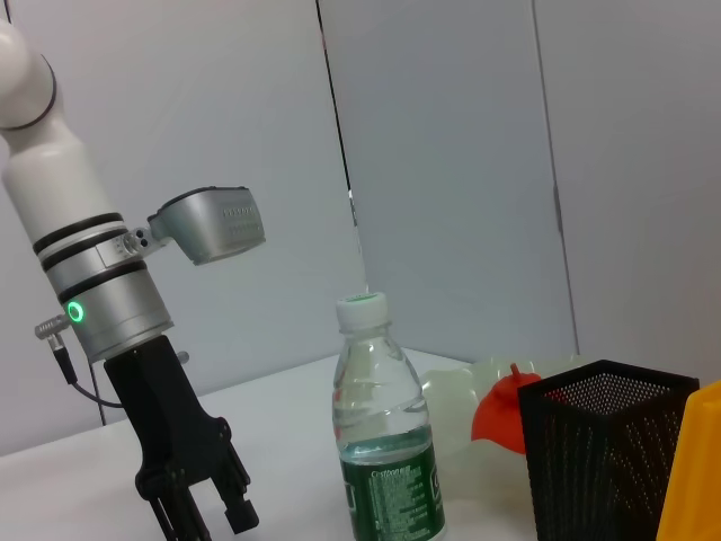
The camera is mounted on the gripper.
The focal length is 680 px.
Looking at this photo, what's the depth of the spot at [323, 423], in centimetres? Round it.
74 cm
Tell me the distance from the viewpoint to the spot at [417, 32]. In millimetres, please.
812 mm
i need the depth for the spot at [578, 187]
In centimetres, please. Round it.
66 cm
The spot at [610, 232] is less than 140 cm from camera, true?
yes
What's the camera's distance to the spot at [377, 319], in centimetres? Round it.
41 cm
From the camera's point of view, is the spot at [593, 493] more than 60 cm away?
no
